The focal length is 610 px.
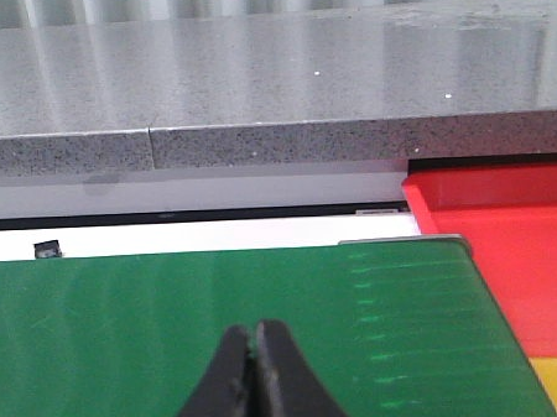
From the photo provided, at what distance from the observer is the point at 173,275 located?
35.7 centimetres

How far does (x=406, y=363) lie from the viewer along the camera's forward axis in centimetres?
28.1

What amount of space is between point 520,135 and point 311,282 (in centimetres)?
26.7

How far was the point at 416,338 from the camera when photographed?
29.6 centimetres

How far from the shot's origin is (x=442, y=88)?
0.575m

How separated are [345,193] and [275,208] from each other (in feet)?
0.223

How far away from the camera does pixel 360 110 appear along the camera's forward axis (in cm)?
53.2

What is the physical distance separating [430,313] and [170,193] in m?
0.322

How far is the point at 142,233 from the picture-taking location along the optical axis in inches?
21.80

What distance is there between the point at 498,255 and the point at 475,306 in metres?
0.182

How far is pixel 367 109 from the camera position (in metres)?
0.534

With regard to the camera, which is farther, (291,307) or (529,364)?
(291,307)

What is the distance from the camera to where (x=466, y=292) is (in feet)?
1.076

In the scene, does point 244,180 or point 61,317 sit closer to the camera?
point 61,317

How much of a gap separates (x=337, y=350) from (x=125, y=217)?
1.136 feet

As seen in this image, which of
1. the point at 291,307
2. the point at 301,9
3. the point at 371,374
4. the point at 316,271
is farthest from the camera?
the point at 301,9

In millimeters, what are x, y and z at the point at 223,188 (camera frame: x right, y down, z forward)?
(-52, -19, 570)

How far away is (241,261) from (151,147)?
202 mm

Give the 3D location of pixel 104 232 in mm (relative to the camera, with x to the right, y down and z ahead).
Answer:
(-162, 22, 560)

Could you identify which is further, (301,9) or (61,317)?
(301,9)

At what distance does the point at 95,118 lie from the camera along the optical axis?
561mm

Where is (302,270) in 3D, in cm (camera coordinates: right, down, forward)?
(1.4, 3.6, 35.4)

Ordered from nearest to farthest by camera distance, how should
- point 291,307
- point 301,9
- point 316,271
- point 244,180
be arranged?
point 291,307 → point 316,271 → point 244,180 → point 301,9
